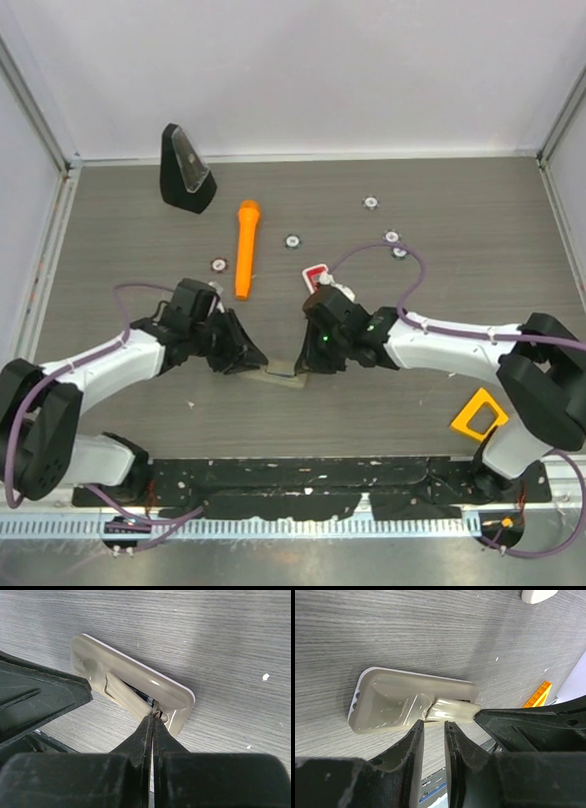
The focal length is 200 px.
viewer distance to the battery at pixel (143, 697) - 163 mm.
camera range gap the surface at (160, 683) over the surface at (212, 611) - 24 mm.
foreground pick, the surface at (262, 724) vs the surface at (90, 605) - The surface at (262, 724).
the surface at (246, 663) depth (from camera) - 130 mm.
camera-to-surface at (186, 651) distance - 150 mm.
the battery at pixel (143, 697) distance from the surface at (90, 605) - 98 mm.
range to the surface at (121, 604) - 162 mm.
